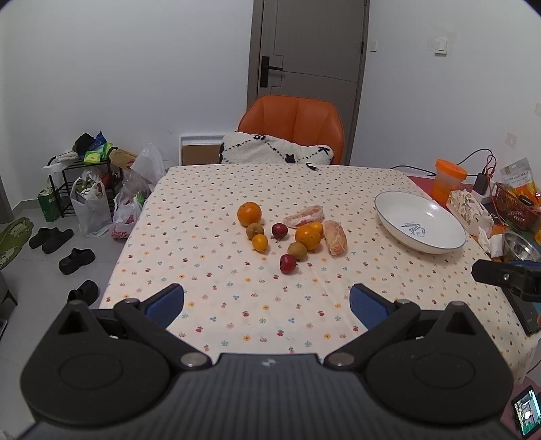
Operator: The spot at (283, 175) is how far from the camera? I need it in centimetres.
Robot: 61.3
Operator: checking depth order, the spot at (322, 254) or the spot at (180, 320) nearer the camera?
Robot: spot at (180, 320)
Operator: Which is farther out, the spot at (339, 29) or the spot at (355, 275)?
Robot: spot at (339, 29)
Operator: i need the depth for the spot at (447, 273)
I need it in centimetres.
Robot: 34.3
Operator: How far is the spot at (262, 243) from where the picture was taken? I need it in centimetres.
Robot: 36.1
